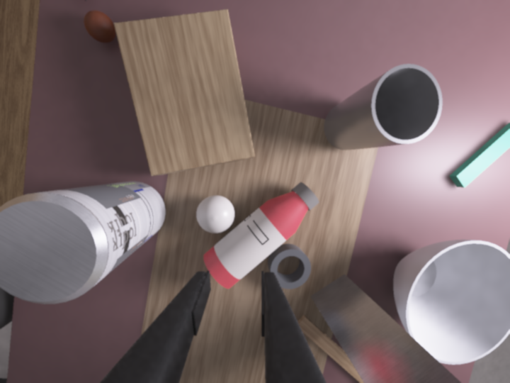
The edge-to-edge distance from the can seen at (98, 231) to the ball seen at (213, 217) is 3.6 centimeters.
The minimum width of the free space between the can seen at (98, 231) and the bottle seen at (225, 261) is 5.5 centimeters.
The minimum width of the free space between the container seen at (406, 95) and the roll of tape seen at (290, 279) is 12.6 centimeters.
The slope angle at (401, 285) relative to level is 66°.
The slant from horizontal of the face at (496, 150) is 0°.
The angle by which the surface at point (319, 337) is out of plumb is 90°.
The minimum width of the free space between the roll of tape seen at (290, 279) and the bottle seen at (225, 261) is 1.1 centimeters.
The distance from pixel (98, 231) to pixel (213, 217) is 10.0 centimeters.
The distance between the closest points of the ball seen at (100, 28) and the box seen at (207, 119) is 1.2 centimeters.
